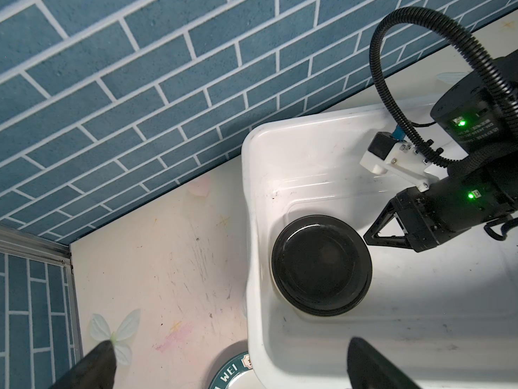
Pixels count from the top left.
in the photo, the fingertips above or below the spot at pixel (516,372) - Above.
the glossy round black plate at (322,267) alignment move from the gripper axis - Right: 15.4 cm; down: 15.8 cm.
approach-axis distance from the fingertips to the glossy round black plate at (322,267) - 24.3 cm.
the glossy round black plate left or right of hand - Right.
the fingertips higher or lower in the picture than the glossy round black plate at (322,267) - Lower.
